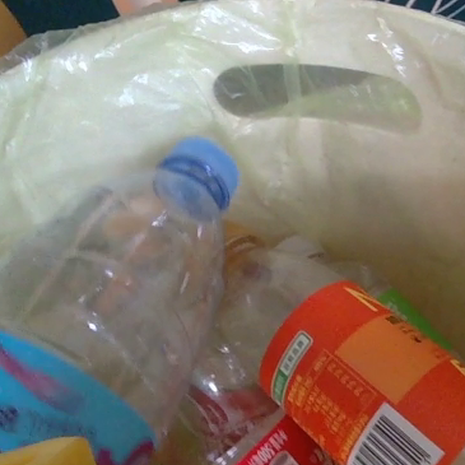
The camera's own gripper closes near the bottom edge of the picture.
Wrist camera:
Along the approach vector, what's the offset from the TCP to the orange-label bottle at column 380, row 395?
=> ~6.6 centimeters
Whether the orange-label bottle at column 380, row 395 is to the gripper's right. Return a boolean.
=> true
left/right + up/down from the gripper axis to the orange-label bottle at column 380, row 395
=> right: 2.3 centimeters and down: 3.8 centimeters
